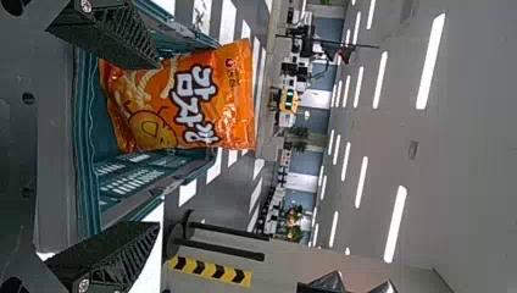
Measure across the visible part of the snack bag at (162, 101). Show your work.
Actual size ≈ 21.6 cm
Opposite edges: (109, 106), (251, 93)
Size in pixels = √((251 − 109)² + (106 − 93)²) = 143 px
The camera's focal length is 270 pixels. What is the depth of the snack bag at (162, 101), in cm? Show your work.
Depth = focal length × actual size ÷ size in pixels = 270 × 21.6 ÷ 143 = 40.8 cm
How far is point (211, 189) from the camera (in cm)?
351.0
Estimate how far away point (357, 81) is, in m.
8.222
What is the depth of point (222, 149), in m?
3.698
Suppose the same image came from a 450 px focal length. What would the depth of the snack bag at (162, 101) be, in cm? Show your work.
Depth = focal length × actual size ÷ size in pixels = 450 × 21.6 ÷ 143 = 68.0 cm
